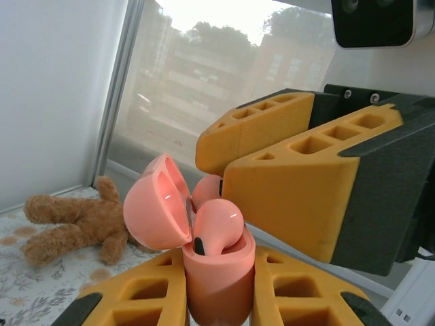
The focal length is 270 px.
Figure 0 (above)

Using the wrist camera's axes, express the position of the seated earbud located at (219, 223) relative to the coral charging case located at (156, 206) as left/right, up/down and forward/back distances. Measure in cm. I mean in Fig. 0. right by 1.6 centimeters / down by 0.6 centimeters / forward by 0.8 centimeters
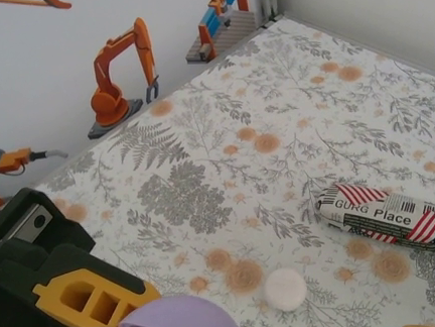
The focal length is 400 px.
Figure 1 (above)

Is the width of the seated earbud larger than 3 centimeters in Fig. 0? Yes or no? no
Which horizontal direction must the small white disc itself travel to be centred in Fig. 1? left
